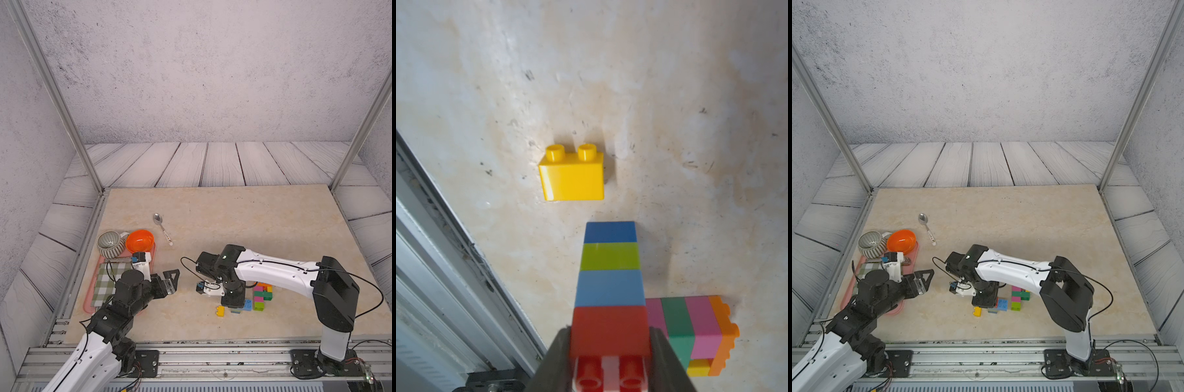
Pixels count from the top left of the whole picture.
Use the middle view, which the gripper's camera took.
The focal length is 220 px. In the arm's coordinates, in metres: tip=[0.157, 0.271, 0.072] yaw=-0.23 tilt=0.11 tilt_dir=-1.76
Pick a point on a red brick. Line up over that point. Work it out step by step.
Red brick: at (610, 326)
Going straight down, the gripper lands at: (613, 333)
Offset right in the picture ≈ -0.002 m
Offset up in the picture ≈ 0.010 m
Picture right, in the arm's axes = (cos(yaw), sin(yaw)) = (cos(-0.23), sin(-0.23)) = (0.974, -0.228)
Picture up, in the arm's axes = (-sin(yaw), cos(yaw)) = (0.228, 0.974)
Move = offset right * picture right + offset up * picture up = -0.002 * (0.974, -0.228) + 0.010 * (0.228, 0.974) = (0.000, 0.010) m
Target = tip + move = (0.157, 0.271) + (0.000, 0.010) = (0.157, 0.281) m
Distance to move = sqrt(0.000^2 + 0.010^2) = 0.010 m
Lined up already (within 0.02 m)? 0.010 < 0.02, so yes
